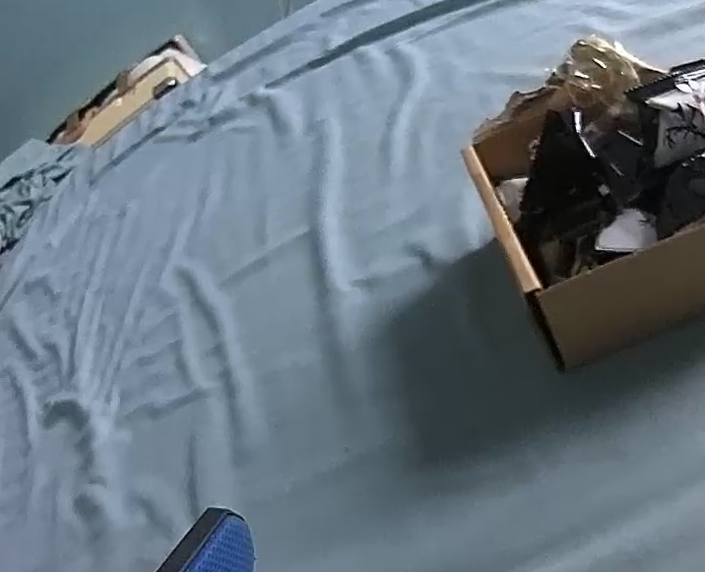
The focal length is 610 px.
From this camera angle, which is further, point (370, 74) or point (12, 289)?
point (12, 289)

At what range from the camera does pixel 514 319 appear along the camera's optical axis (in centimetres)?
35.2

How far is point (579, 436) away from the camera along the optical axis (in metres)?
0.287

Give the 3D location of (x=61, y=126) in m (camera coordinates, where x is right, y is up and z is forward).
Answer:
(-0.875, 0.466, 1.605)

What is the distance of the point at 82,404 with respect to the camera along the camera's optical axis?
528 millimetres

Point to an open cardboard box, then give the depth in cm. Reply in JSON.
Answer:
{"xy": [693, 267], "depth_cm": 25.8}

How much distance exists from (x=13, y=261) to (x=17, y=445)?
438 millimetres

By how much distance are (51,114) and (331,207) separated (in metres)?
1.671

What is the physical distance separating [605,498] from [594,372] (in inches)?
2.86

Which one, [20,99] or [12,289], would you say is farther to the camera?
[20,99]

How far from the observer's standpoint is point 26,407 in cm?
58.8

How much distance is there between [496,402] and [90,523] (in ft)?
1.105

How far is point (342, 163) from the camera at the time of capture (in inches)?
21.63

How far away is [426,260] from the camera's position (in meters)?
0.417

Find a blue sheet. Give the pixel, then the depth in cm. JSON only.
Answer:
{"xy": [413, 454], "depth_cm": 32.9}

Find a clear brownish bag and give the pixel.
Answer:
[590, 65]

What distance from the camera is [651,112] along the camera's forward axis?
0.280 meters

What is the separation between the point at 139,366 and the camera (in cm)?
51.4

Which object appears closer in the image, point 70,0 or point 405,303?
point 405,303

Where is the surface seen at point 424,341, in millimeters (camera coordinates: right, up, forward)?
(45, -34, 375)
